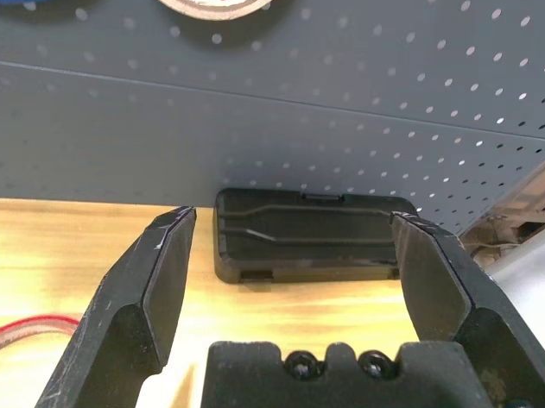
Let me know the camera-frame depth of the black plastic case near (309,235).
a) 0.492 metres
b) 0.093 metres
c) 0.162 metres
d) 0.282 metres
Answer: d
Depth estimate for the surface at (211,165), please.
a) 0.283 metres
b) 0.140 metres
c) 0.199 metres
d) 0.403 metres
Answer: a
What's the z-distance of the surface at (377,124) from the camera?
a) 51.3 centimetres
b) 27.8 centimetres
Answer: b
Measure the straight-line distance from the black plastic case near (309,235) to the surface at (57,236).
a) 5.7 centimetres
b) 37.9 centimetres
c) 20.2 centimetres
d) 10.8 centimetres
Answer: c
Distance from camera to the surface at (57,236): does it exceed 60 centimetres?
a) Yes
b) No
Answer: b
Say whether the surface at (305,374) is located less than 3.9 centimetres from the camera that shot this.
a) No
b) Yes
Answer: a
